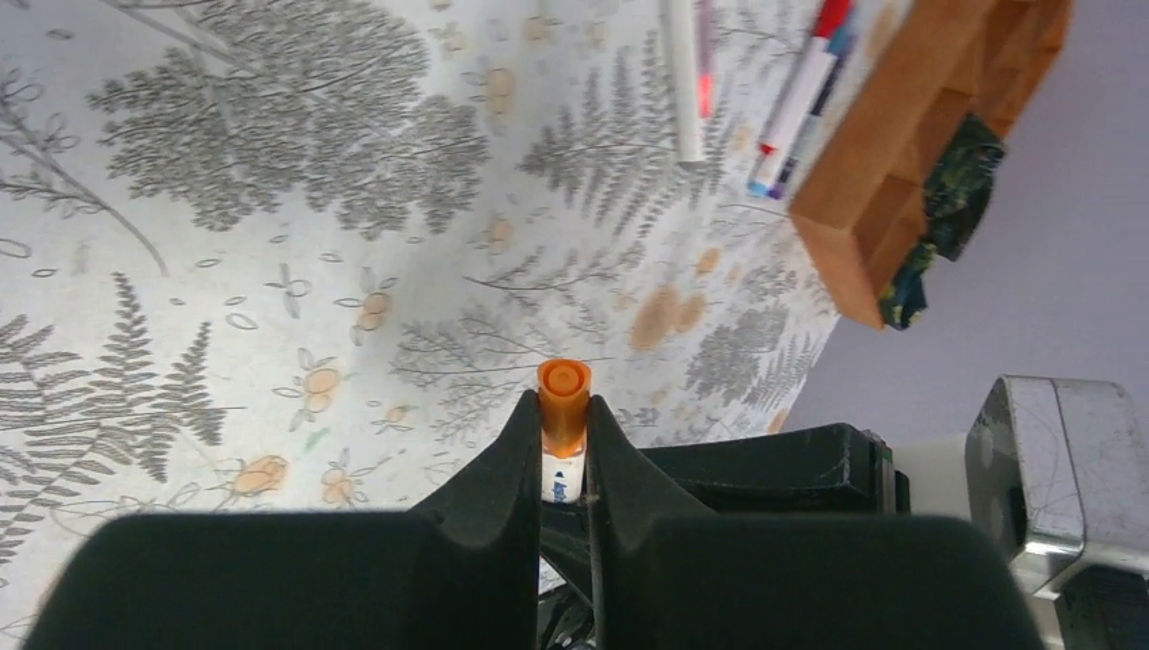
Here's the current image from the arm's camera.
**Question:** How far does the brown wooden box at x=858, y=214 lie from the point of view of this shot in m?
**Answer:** 0.407 meters

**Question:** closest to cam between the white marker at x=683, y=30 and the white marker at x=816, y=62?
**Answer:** the white marker at x=683, y=30

